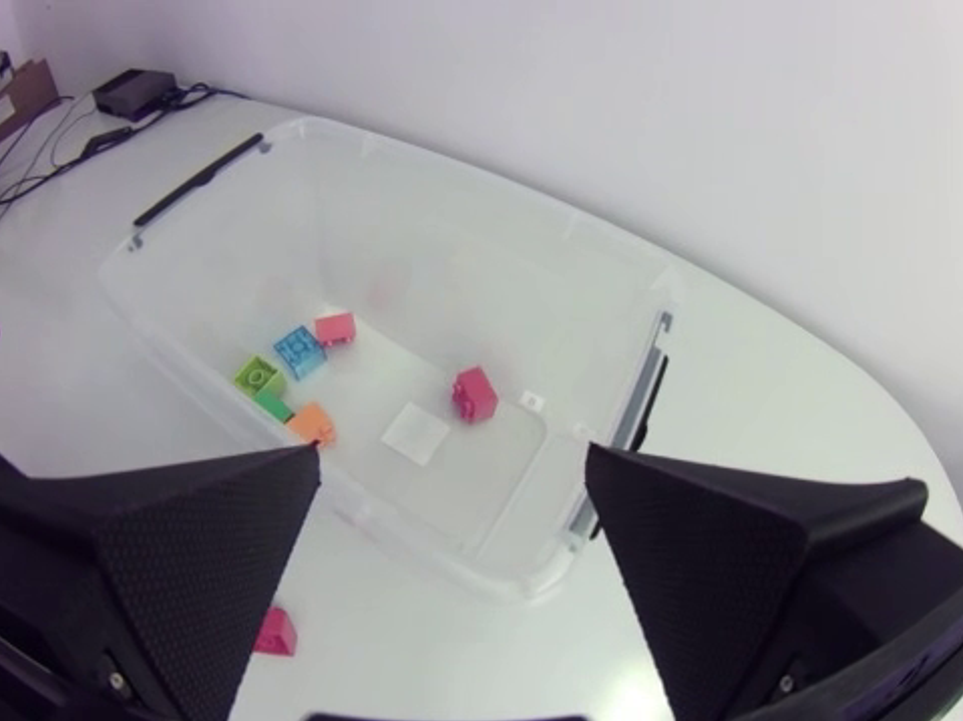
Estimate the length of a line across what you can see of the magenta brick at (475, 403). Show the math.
Real size ≈ 4.0 cm
Edge pixels: (462, 372), (483, 420)
Apparent size = sqrt((483 - 462)^2 + (420 - 372)^2) = 52 px
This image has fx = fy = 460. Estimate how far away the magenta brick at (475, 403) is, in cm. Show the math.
Depth = focal length * real size / apparent size = 460 * 4.0 / 52 = 35.4 cm
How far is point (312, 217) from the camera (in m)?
0.338
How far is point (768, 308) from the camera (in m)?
0.454
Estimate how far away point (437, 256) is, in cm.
30.1
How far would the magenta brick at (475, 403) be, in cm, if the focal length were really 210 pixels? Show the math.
Depth = focal length * real size / apparent size = 210 * 4.0 / 52 = 16.2 cm
